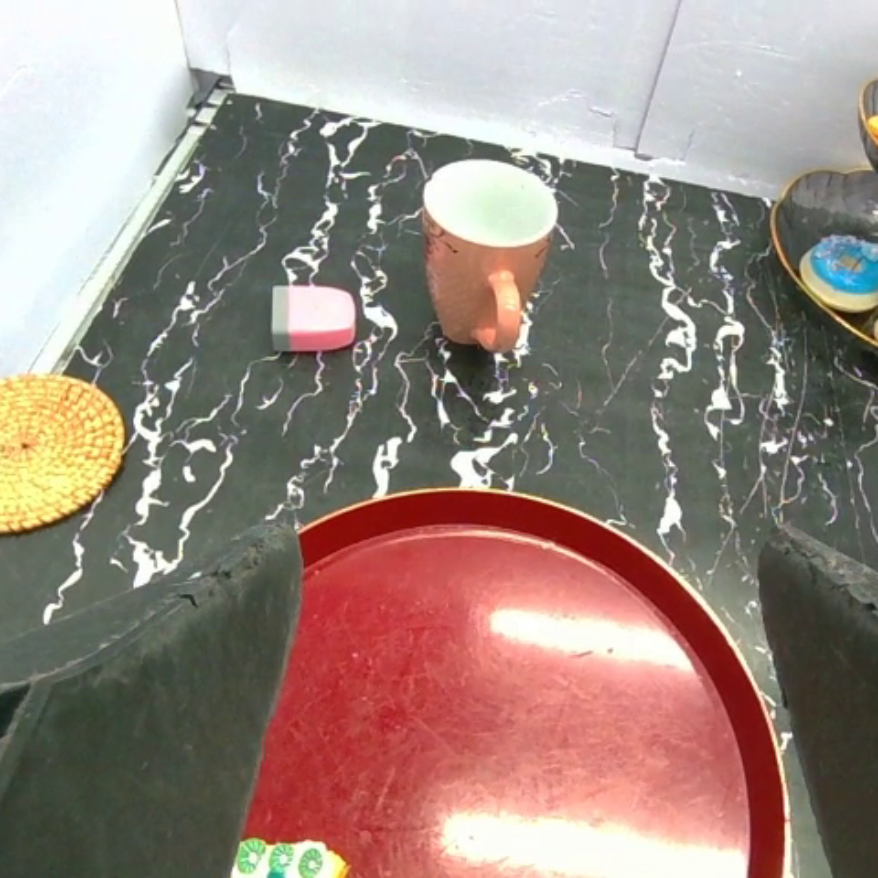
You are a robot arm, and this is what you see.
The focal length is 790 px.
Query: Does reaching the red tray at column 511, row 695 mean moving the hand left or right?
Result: Left
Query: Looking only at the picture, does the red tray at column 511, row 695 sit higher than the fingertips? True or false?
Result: False
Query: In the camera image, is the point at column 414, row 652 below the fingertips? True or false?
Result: True
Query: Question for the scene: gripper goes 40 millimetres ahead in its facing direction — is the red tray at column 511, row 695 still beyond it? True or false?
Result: True
